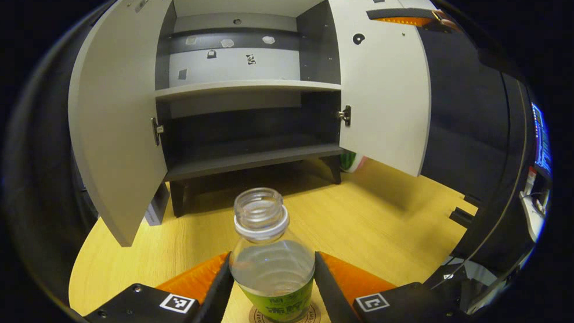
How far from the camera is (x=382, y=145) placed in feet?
1.199

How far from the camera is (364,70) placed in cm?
36.1

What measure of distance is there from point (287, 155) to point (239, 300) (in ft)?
1.157

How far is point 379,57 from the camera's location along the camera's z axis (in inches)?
12.03

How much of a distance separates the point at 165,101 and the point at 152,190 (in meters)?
0.315

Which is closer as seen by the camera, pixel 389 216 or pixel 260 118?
pixel 389 216

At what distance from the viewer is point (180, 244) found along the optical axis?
27.9 centimetres

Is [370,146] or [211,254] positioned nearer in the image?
[211,254]

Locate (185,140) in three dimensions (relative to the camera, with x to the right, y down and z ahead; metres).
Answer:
(-0.340, -0.086, 0.557)

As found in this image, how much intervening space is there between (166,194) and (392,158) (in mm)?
578

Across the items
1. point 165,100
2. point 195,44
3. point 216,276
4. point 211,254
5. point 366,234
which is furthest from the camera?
point 195,44

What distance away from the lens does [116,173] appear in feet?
0.428

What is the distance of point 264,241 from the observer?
0.100m

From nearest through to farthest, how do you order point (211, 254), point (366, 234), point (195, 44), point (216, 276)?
point (216, 276)
point (211, 254)
point (366, 234)
point (195, 44)

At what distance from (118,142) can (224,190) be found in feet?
1.217

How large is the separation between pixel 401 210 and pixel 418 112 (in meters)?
0.275

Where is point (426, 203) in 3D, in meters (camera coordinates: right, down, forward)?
(0.407, 0.122, 0.410)

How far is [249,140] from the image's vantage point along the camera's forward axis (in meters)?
0.599

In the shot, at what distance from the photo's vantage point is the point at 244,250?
0.341 ft

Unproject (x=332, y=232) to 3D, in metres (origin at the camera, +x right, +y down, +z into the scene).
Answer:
(0.093, 0.155, 0.333)

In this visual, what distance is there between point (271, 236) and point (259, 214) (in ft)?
0.058

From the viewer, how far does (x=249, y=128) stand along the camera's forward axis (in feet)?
2.062

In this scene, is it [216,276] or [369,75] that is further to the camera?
[369,75]
